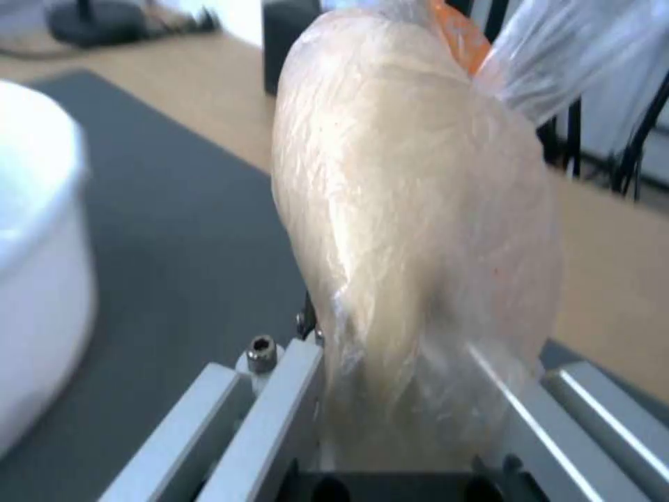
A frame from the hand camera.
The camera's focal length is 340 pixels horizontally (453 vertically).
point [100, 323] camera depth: 24.9cm
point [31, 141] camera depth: 24.3cm
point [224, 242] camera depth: 31.8cm
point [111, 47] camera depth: 58.5cm
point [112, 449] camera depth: 20.0cm
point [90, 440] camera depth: 20.1cm
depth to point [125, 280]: 27.7cm
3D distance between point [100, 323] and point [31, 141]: 10.8cm
